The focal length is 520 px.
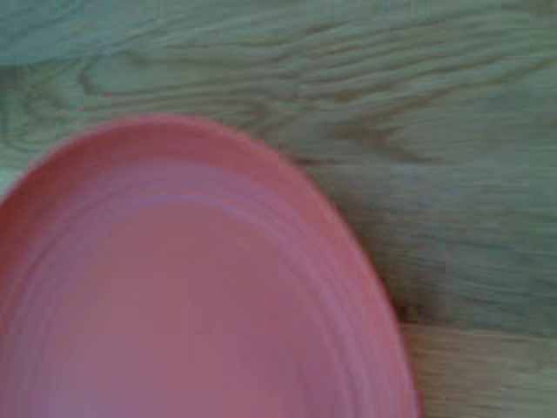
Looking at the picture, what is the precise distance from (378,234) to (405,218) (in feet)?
0.037

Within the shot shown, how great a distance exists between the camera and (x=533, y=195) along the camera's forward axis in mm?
168

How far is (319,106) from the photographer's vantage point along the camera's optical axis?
8.00 inches

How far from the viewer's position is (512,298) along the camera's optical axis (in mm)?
167

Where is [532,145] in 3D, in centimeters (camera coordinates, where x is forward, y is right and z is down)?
(17.0, 7.9, -2.1)

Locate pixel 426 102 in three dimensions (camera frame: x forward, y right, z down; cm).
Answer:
(18.6, 5.0, -3.9)

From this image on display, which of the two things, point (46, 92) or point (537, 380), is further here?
point (46, 92)

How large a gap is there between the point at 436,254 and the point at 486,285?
0.72 inches

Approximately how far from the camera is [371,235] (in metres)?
0.189

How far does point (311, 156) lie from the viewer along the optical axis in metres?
0.202

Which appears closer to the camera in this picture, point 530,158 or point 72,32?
point 530,158

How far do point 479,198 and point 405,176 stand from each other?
0.026 metres

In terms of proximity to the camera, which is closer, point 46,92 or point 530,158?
point 530,158

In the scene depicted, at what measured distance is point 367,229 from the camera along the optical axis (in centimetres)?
19.0

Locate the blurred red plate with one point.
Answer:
[191,287]

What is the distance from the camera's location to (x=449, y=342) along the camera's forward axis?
17.4 cm

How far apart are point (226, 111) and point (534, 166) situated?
4.76 inches

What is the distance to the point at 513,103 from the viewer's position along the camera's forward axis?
0.570ft
